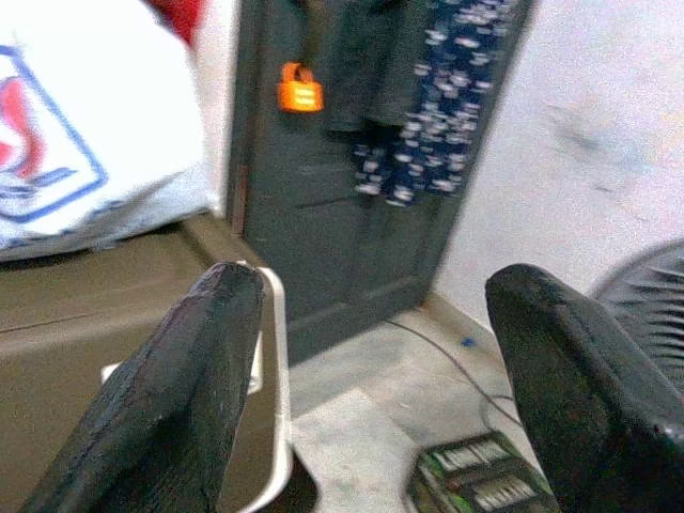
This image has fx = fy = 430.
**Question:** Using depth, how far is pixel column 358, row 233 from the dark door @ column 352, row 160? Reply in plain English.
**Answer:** Going straight from pixel column 358, row 233 to the dark door @ column 352, row 160 covers 0.205 meters.

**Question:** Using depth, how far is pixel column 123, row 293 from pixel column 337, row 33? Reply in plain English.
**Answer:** Going straight from pixel column 123, row 293 to pixel column 337, row 33 covers 0.627 meters.

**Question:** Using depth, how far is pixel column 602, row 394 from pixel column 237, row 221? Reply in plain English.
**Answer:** Going straight from pixel column 602, row 394 to pixel column 237, row 221 covers 0.819 meters.

